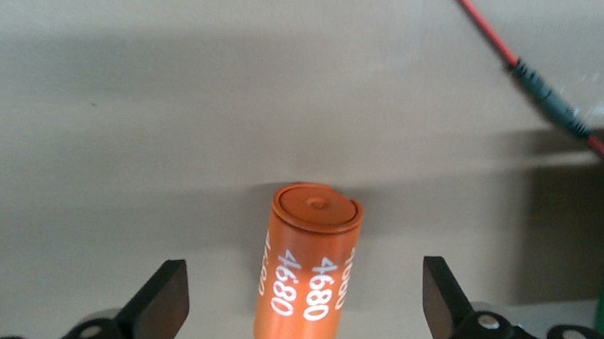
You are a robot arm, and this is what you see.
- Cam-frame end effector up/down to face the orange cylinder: down
